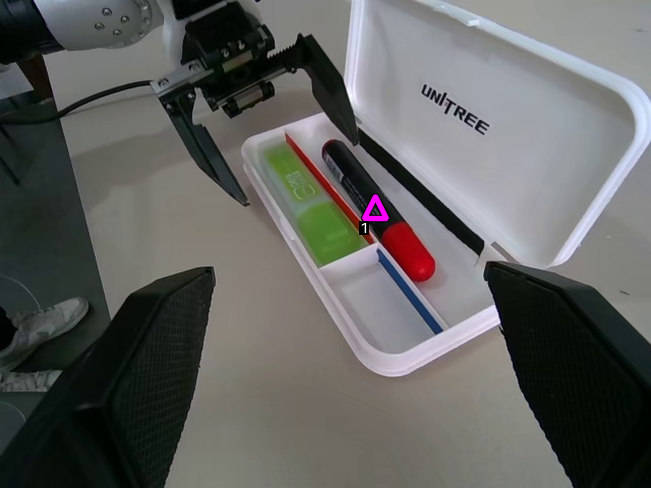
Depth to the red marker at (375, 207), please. approximately 0.237 metres
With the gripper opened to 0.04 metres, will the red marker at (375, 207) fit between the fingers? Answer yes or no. yes
